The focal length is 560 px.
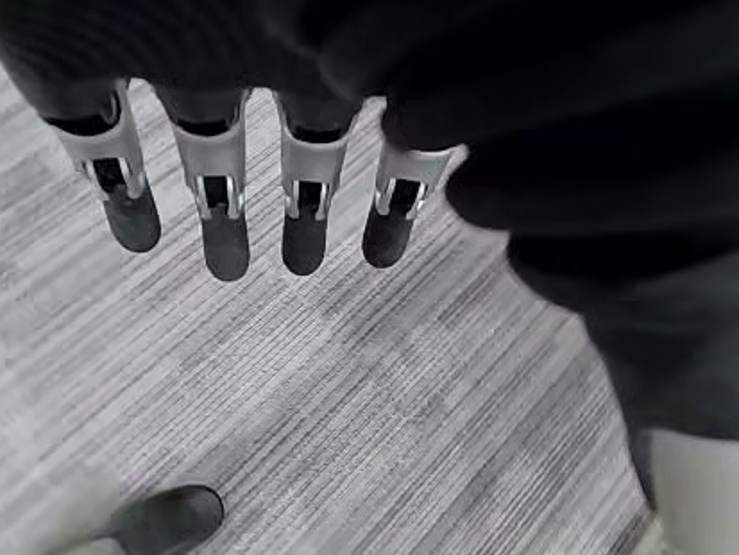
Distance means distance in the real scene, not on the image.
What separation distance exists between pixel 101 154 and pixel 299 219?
6.3cm

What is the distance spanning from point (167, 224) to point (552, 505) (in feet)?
1.682

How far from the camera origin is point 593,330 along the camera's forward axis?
7.8 centimetres

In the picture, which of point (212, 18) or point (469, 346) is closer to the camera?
point (212, 18)

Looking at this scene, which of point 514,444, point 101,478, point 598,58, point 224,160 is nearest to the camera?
point 598,58

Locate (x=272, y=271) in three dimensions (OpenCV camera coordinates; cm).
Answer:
(-10.3, -0.7, 59.3)

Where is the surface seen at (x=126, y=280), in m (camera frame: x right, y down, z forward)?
(-0.239, 0.002, 0.534)

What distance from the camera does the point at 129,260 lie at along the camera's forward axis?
0.541m

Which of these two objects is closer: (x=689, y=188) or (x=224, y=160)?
(x=689, y=188)

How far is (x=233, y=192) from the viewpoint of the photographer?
0.158 m

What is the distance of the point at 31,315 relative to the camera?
1.611 ft

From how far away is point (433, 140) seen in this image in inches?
2.88

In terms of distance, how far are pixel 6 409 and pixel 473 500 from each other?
474mm

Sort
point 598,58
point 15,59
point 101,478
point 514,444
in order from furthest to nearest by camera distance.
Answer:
1. point 514,444
2. point 101,478
3. point 15,59
4. point 598,58

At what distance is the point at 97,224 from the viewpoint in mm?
538

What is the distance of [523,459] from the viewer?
0.624 meters

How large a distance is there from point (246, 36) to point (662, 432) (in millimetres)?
74

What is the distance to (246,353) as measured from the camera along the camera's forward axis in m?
0.558

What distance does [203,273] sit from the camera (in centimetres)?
56.5

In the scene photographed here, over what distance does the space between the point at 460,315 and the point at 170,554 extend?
1.299 feet

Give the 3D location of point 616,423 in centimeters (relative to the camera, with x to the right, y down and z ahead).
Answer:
(28.5, 17.2, 67.3)

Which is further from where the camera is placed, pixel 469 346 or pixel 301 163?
pixel 469 346

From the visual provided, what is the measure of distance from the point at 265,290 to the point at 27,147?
26.7 centimetres
